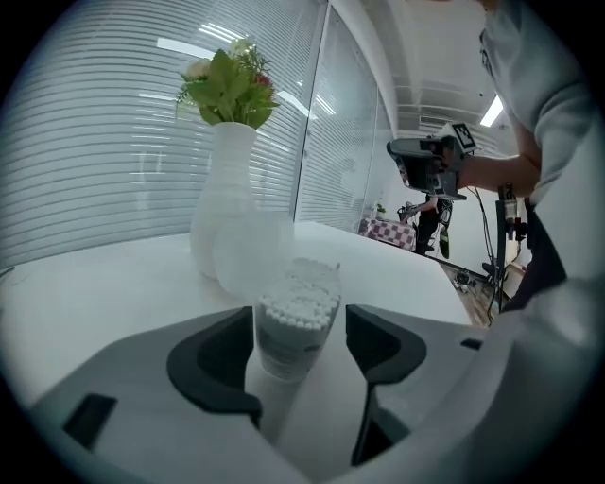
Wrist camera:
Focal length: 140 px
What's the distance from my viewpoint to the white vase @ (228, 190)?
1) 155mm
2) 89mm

1) 155mm

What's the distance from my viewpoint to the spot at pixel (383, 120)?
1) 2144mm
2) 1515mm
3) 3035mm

2) 1515mm

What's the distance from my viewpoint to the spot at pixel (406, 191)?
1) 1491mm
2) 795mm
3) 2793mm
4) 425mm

3) 2793mm

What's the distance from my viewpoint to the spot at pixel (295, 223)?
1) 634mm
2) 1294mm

1) 634mm

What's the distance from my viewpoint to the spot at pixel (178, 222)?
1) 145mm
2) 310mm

2) 310mm

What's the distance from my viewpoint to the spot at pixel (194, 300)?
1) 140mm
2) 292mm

1) 140mm

